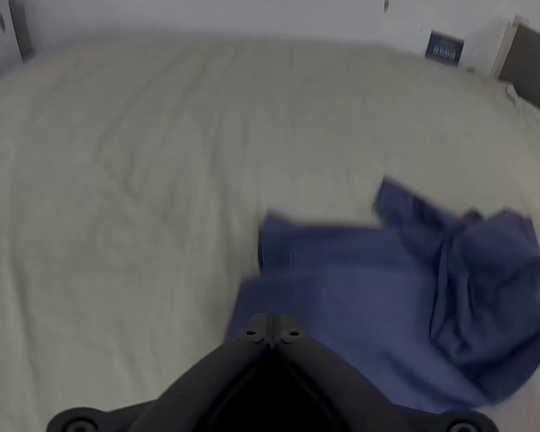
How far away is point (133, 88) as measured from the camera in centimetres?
50.7

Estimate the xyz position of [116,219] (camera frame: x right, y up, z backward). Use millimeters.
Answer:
(-180, -6, -300)

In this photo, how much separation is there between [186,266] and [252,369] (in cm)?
20.9

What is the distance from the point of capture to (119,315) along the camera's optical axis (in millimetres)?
231

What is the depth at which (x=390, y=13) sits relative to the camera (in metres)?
0.823

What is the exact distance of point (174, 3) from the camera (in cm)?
82.0

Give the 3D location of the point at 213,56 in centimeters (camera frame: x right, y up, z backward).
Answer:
(-15.3, 42.2, -65.3)

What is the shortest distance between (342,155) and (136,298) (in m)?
0.329

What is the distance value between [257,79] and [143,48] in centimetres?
45.6

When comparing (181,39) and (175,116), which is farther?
(181,39)

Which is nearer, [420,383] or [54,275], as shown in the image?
[420,383]

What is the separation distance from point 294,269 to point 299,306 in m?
0.042

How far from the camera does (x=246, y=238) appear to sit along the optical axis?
29.9 centimetres

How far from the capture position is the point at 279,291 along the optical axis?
0.789 ft

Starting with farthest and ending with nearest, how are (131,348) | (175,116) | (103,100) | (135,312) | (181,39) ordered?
(181,39)
(103,100)
(175,116)
(135,312)
(131,348)

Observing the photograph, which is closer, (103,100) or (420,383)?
(420,383)

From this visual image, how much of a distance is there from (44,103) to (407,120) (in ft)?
2.618

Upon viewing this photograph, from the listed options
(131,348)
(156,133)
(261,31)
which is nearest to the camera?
(131,348)

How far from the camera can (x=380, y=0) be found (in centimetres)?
79.0

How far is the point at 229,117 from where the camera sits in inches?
17.39

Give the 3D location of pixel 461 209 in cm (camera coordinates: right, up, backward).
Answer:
(28.2, 0.5, -35.1)

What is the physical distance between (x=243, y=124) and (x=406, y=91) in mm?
438

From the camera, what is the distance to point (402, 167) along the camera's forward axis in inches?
15.59
